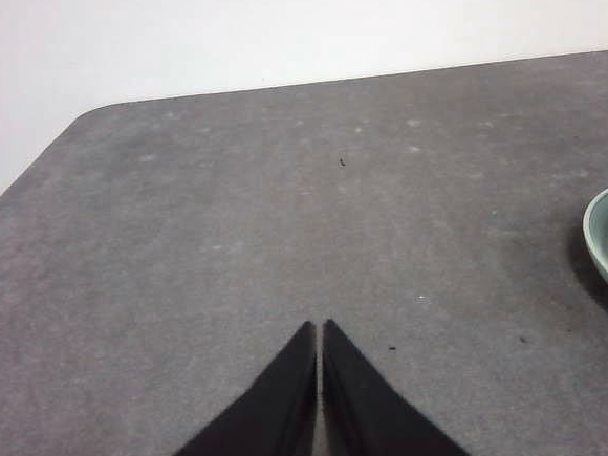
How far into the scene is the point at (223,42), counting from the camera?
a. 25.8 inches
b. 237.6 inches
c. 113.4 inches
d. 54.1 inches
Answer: a
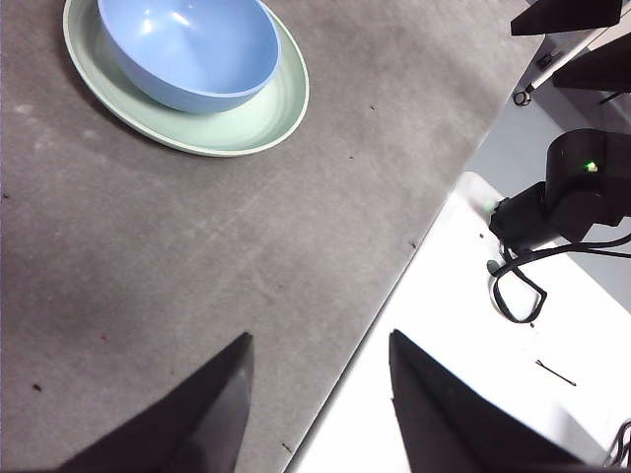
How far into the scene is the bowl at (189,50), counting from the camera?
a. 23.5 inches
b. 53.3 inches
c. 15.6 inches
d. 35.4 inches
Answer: c
